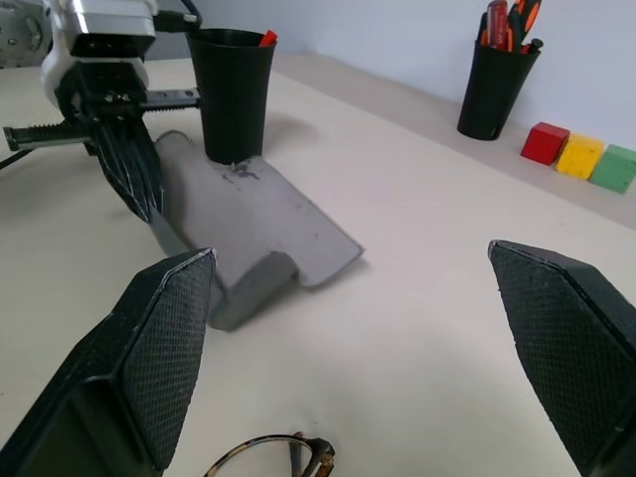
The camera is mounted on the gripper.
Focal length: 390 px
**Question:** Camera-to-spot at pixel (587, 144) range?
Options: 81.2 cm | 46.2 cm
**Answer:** 46.2 cm

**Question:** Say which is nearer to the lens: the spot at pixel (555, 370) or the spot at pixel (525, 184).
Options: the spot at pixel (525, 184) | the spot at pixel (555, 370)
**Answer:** the spot at pixel (555, 370)

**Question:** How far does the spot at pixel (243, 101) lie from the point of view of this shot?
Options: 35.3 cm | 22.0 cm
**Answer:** 35.3 cm

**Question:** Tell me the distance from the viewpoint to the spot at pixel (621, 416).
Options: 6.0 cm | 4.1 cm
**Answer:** 6.0 cm

